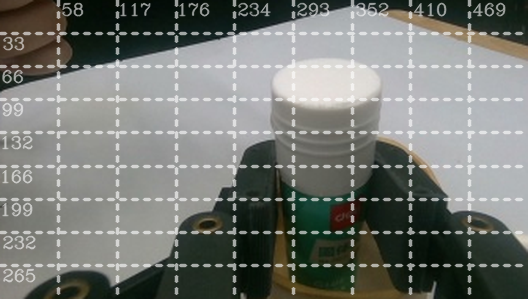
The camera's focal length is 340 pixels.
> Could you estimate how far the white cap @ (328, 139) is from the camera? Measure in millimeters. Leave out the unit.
73
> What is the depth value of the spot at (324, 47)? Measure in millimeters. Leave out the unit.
426
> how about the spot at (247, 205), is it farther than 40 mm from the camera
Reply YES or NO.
YES
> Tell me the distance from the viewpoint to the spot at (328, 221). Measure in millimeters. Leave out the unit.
86
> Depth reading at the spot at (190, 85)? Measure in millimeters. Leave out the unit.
357
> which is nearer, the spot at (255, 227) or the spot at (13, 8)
spot at (255, 227)
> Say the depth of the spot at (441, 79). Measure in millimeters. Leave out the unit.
340
